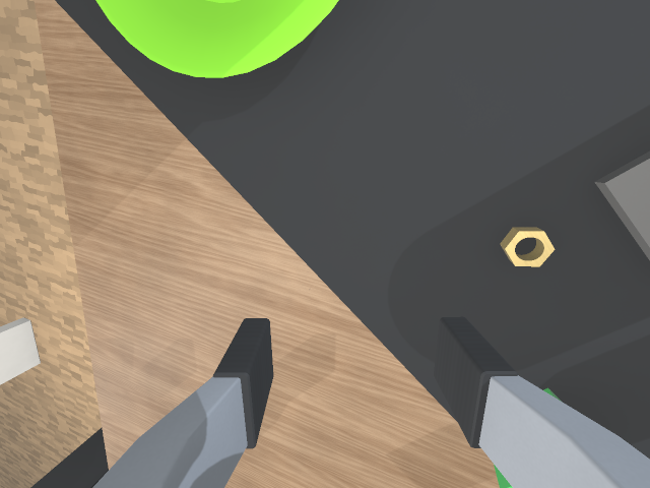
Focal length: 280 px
- Find the distance between point (198, 326) and the nut located at (533, 255). (in cm)
- ~21.5 cm
- Estimate, in the real 3D scene, the distance from point (457, 7) to point (525, 49). (in cm)
- ~3.2 cm
- Which is closer to the camera if you compare point (198, 326) and the nut located at (533, 255)?
- the nut located at (533, 255)
- How far off is point (596, 318) from whoever took this picture in cm?
- ~12.8 cm
